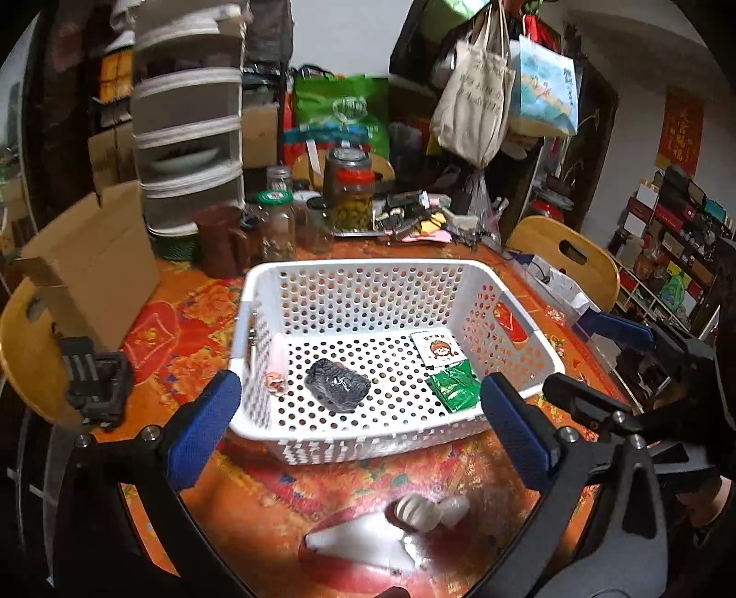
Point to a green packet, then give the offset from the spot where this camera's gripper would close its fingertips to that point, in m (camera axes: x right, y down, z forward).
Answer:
(453, 385), offset (0.119, 0.087, 0.200)

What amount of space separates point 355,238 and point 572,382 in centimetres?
58.2

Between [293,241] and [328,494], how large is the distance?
0.415m

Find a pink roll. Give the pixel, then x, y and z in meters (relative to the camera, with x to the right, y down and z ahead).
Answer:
(277,368), at (-0.094, 0.089, 0.304)

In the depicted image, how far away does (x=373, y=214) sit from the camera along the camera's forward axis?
0.628m

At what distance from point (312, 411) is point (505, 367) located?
239mm

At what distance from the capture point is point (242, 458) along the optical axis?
0.811 ft

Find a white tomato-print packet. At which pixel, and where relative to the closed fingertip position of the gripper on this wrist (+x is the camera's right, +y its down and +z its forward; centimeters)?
(437,348), offset (10.9, 4.8, 25.3)

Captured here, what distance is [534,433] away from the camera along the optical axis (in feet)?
0.219

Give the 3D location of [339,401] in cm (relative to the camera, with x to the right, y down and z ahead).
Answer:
(-2.3, 12.0, 28.6)

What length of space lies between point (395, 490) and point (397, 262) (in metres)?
0.269

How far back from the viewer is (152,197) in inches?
16.32

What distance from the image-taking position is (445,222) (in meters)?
0.687

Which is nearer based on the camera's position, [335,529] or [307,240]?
[335,529]

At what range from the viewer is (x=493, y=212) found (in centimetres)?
92.7

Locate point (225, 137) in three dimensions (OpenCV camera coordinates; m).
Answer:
(-0.266, -0.300, 0.453)

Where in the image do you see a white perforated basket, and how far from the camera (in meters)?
(368, 272), 0.351 meters

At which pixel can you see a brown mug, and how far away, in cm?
[221, 239], 44.1 cm

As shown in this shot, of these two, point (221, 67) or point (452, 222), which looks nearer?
point (221, 67)

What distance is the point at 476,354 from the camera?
372 millimetres

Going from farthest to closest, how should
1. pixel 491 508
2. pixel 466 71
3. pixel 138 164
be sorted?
pixel 466 71 → pixel 138 164 → pixel 491 508

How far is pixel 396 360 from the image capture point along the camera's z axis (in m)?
0.367

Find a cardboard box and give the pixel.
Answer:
(92, 267)
